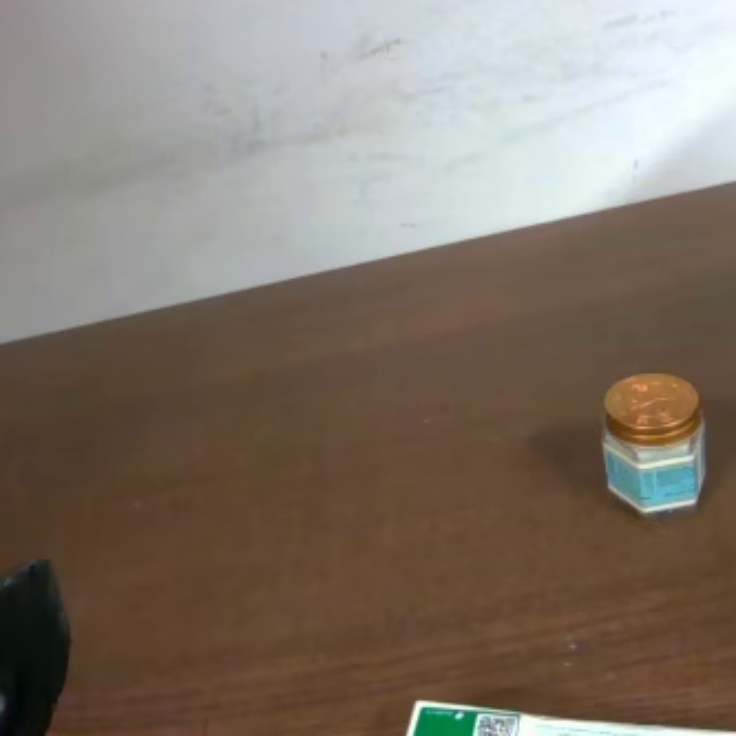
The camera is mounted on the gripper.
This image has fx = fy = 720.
how long is the small jar
No need to be exact.
0.06 metres
How wide is the small jar, for grasping purposes? No need to be exact.
0.04 metres
Find the distance between the small jar and the camera. No need to be exact.
0.30 metres
